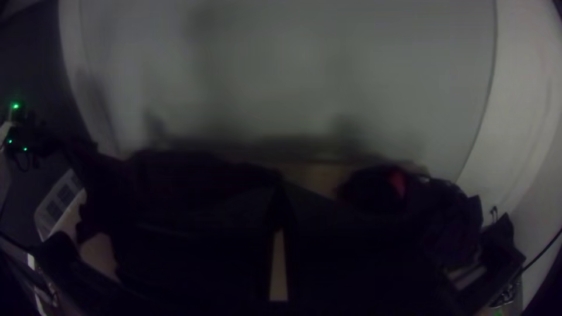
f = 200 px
Looking at the surface at column 329, row 124 and the surface at column 260, row 11, what sits nearer the lens is the surface at column 260, row 11.
Comparing the surface at column 190, row 62 with the surface at column 411, row 61, the object at greater depth is the surface at column 190, row 62.
From the camera's viewpoint, the closer of the surface at column 384, row 131 and the surface at column 416, row 97 is the surface at column 416, row 97.
From the lens, the surface at column 416, row 27 is about 0.397m away.
The distance from the surface at column 190, row 62 to the surface at column 416, row 27 is 0.705m.
